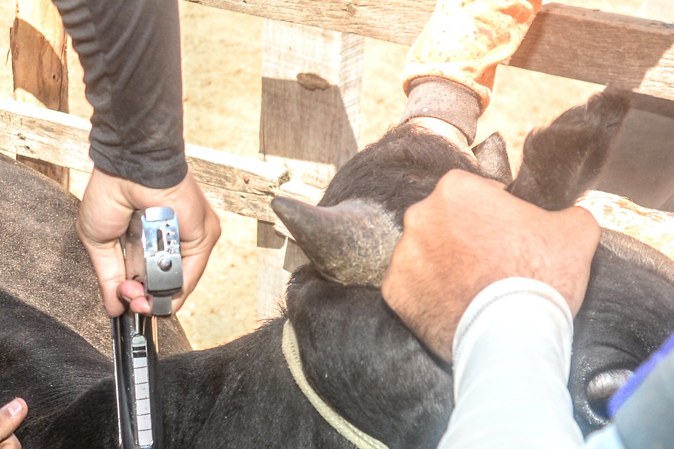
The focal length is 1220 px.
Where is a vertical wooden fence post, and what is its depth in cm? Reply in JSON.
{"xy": [304, 126], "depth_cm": 200.9}
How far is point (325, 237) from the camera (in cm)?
108.8
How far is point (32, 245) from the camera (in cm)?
184.9
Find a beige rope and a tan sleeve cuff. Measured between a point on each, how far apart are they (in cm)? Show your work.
Beige rope: at (341, 422), depth ≈ 117.4 cm
Tan sleeve cuff: at (444, 103), depth ≈ 144.3 cm
Offset across the image ≈ 38.1 cm
Depth offset = 144.3 − 117.4 = 26.9 cm
Total distance = √(offset across the image² + depth offset²) = √(38.1² + 26.9²) = 46.6 cm
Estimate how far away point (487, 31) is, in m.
1.536
